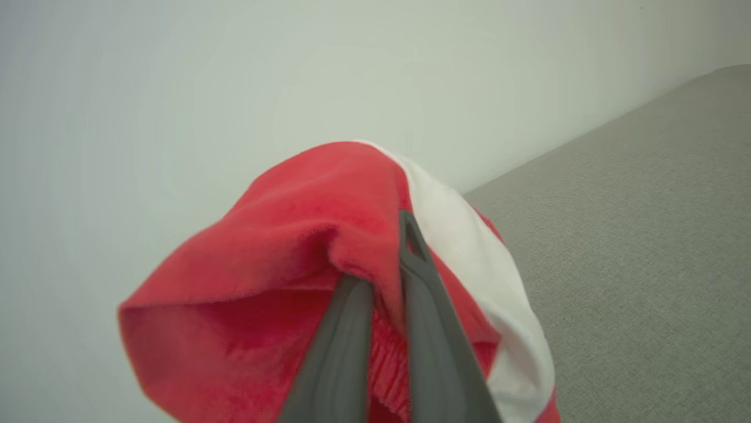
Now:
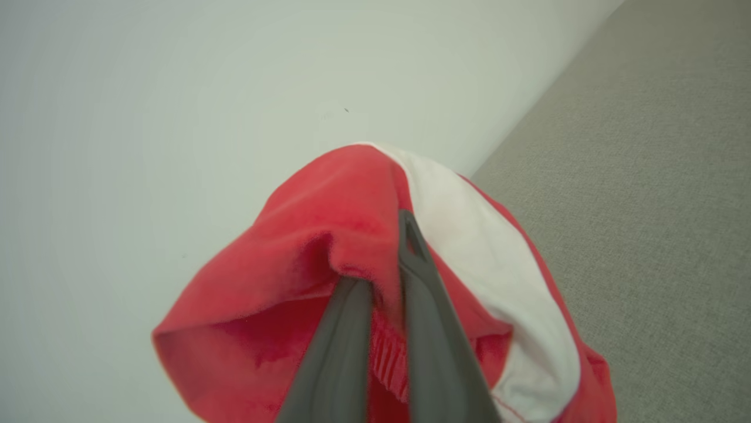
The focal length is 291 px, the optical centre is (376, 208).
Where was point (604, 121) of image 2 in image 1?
[647, 156]
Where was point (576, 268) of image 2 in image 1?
[579, 250]
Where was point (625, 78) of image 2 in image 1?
[681, 129]
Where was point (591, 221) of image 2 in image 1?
[605, 223]
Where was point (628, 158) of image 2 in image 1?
[656, 187]
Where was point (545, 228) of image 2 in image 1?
[564, 220]
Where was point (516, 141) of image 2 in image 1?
[563, 153]
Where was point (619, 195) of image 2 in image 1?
[636, 211]
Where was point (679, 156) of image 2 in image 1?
[699, 195]
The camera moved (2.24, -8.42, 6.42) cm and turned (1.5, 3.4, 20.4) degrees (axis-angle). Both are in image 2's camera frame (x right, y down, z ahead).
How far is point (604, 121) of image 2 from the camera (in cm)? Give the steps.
Same point in image 1: (647, 156)
Lens distortion: too large to triangulate
Estimated depth ≈ 39.8 cm
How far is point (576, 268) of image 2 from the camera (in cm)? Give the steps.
Same point in image 1: (579, 250)
Lens distortion: small
Without the rotation = (579, 250) rotated by (-1.5, -3.4, -20.4) degrees = (558, 188)
Disparity in y = 188 - 268 = -80 px
Pixels from centre = 188 - 208 = -20 px
Depth = (focal length × move down - pixels from centre × move ahead) / disparity = (291 × (-8.42) - (-20) × 6.42) / (-80) = (-2450.22 - (-128.4)) / (-80) = -2321.82 / (-80) = 29.0 cm
